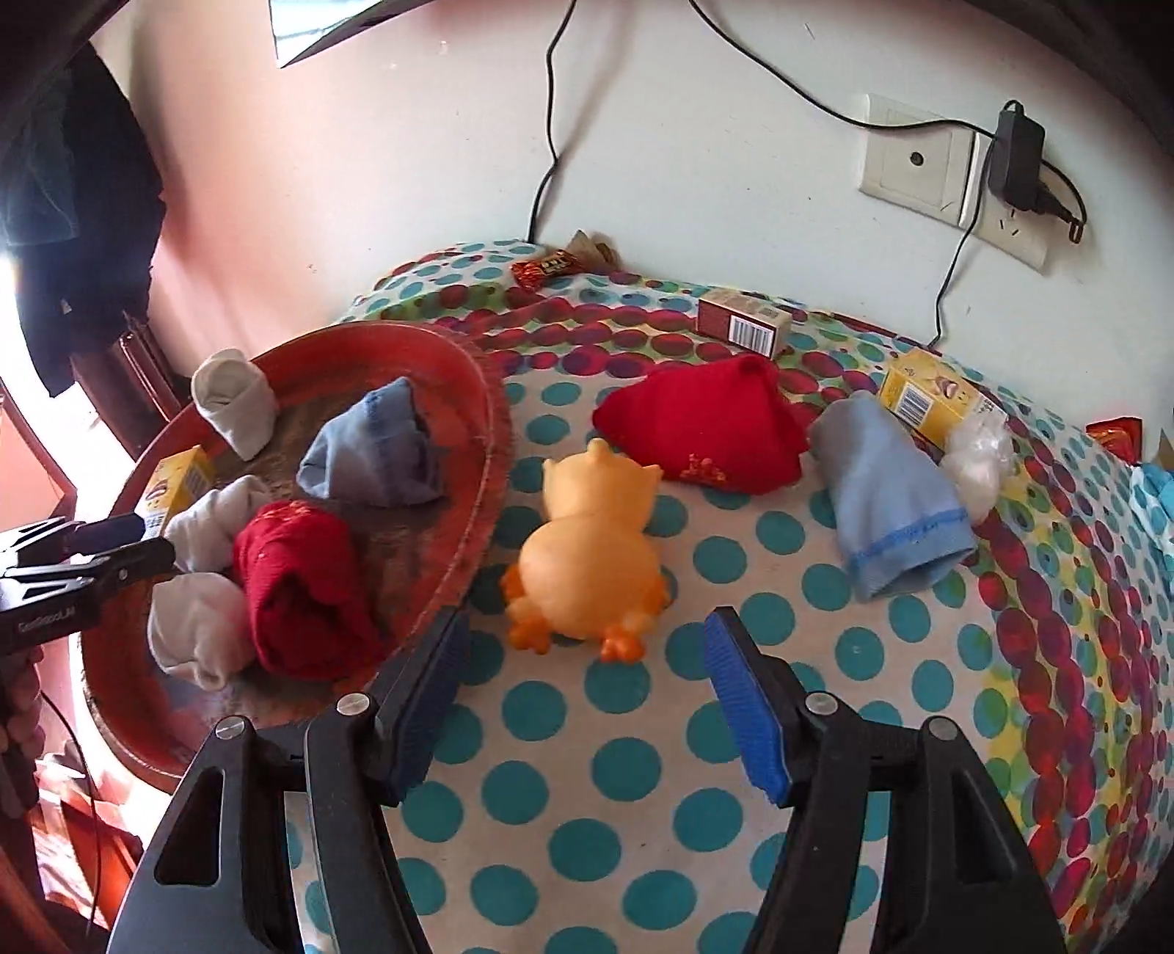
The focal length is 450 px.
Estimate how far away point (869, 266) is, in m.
0.27
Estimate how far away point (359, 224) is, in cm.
46.6
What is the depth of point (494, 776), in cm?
13.9
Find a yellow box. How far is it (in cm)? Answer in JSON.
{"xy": [923, 389], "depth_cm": 21.4}
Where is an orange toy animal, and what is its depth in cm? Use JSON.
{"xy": [585, 577], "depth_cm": 14.6}
